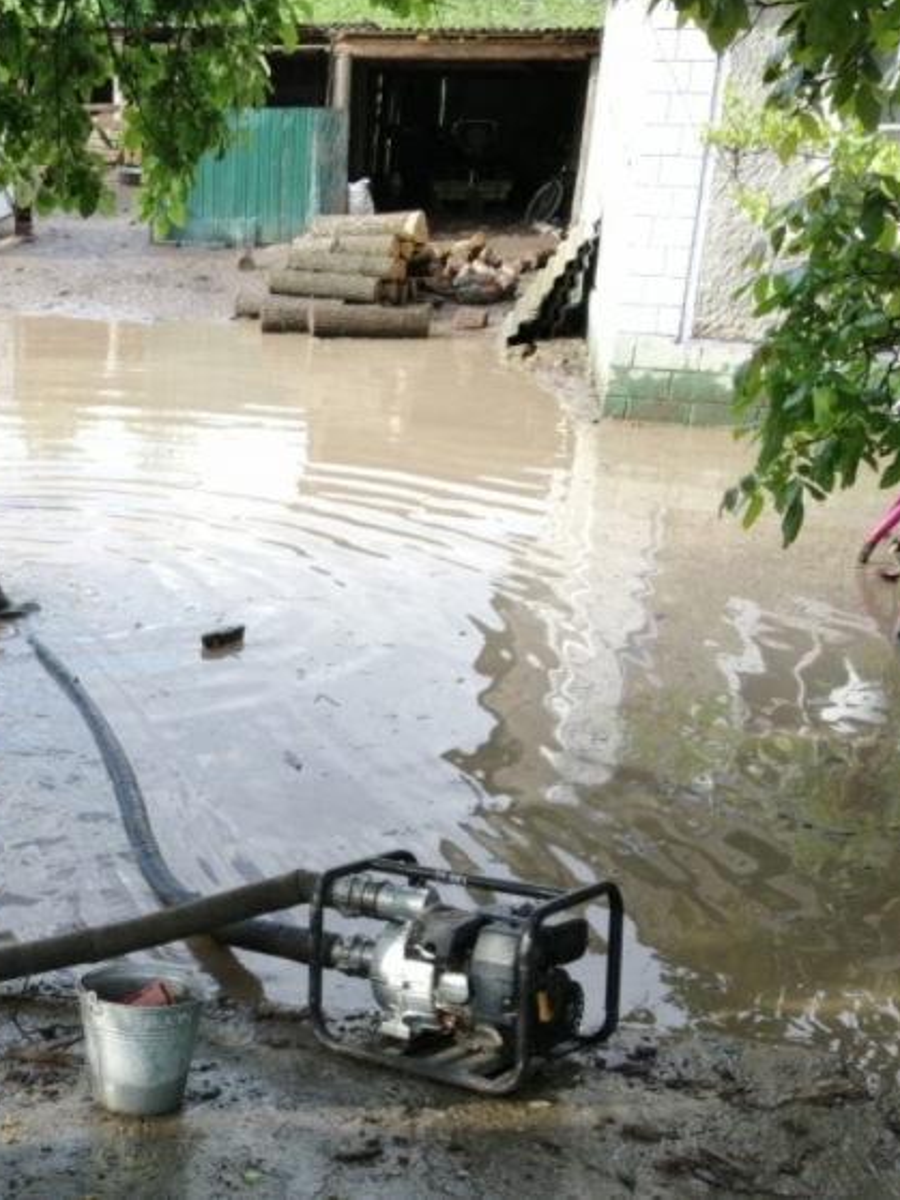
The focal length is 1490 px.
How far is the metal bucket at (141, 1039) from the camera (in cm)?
352.1
